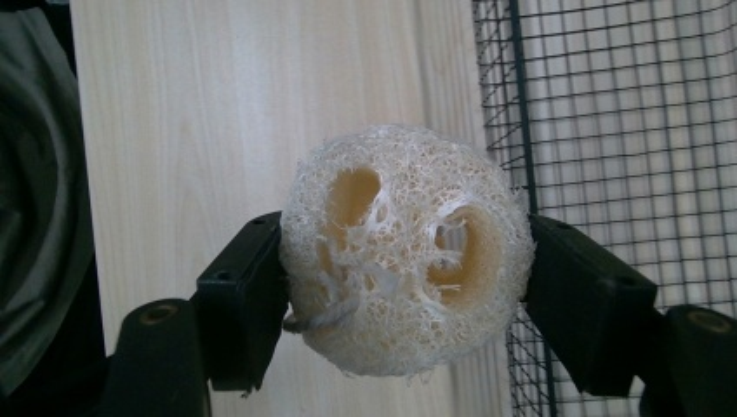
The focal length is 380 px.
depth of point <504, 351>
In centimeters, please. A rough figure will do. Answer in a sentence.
The depth of point <504, 351> is 23 cm.
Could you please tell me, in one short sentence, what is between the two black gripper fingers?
A round, pale, fibrous loofah is between the gripper fingers.
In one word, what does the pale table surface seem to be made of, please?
Wood
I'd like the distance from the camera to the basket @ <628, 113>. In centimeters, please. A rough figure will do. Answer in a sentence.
The depth at the basket @ <628, 113> is 22 cm.
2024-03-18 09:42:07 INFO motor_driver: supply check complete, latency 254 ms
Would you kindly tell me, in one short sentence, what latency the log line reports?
The log line reports a latency of 254 ms.
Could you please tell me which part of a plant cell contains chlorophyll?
The chloroplasts
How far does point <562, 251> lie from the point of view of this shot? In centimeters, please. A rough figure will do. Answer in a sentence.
From where the picture was taken, point <562, 251> is about 8 cm away.
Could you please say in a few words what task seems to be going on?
Picking up a loofah sponge
